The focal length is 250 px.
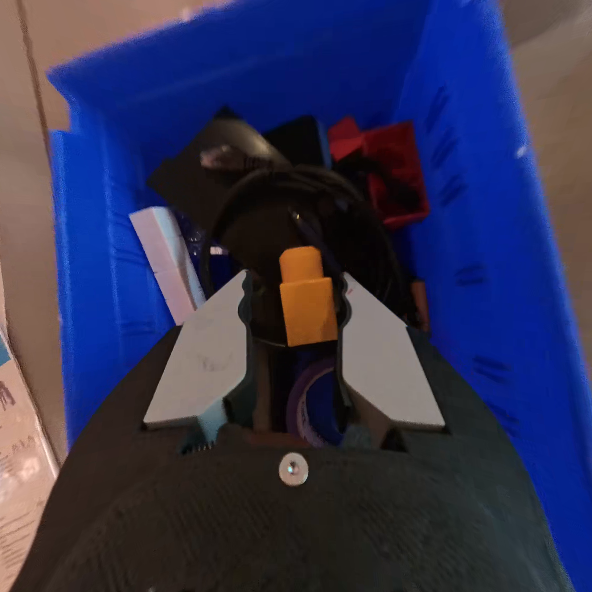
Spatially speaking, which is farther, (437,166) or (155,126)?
(155,126)

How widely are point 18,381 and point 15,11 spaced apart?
41.3 centimetres

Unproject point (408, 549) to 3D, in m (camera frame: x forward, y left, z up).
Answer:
(0.040, -0.018, -0.041)

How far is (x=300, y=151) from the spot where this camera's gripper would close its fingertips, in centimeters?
8.6

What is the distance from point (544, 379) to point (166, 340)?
14.0cm

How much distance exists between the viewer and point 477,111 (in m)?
0.107

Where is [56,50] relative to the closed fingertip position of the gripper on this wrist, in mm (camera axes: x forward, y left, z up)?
(116, 259, 250)

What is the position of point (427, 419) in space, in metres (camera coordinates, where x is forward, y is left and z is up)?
(0.063, -0.033, -0.031)

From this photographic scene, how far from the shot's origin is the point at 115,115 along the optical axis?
0.159m

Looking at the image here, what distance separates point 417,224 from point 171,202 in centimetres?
16.6

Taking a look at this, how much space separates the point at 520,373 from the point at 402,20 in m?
0.180

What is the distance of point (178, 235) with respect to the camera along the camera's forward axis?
6.99 inches

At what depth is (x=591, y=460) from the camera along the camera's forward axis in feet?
0.267

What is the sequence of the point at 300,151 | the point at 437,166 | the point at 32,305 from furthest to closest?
the point at 32,305 → the point at 300,151 → the point at 437,166

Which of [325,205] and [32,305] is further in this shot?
[32,305]

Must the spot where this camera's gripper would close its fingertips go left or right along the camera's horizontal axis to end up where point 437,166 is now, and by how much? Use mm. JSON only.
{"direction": "right", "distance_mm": 81}

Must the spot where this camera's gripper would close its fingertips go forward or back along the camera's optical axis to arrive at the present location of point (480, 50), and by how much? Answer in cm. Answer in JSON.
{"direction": "back", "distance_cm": 5.2}

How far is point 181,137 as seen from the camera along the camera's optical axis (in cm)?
18.2

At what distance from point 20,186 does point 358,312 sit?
383mm

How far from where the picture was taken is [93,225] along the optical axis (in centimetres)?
14.4

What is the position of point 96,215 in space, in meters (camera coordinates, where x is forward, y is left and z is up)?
(0.147, 0.118, 0.047)

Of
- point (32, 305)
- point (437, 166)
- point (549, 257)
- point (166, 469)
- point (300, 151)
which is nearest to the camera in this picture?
point (166, 469)

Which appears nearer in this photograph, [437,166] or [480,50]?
[480,50]

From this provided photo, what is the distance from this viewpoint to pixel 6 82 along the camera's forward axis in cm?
27.9

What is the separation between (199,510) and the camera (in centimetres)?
4.4

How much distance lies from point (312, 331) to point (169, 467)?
10.2cm

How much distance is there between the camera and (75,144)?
5.50 inches
